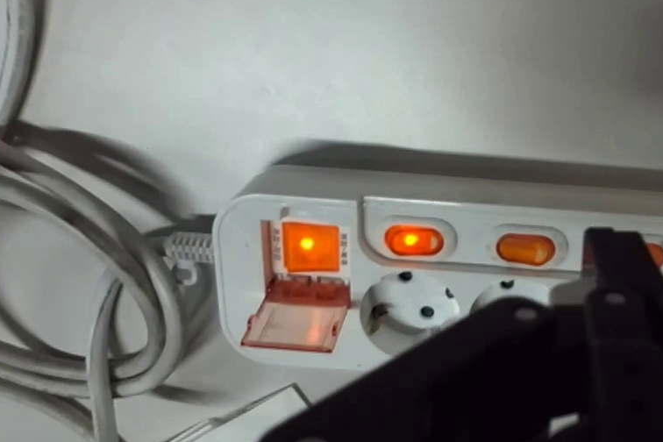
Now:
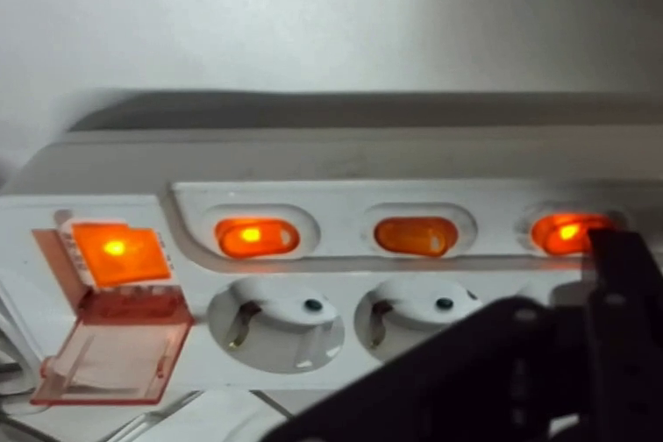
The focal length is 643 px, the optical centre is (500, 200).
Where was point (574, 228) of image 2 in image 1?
hidden
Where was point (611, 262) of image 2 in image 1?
on the gripper
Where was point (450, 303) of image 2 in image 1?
hidden
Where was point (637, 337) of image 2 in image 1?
on the gripper
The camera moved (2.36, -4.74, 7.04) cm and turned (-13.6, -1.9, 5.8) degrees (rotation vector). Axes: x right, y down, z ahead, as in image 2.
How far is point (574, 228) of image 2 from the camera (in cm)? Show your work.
Same point in image 1: hidden, so can't triangulate
Depth ≈ 16.6 cm
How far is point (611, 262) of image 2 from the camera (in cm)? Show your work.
Same point in image 1: it moves with the camera, so can't triangulate
Depth ≈ 14.7 cm
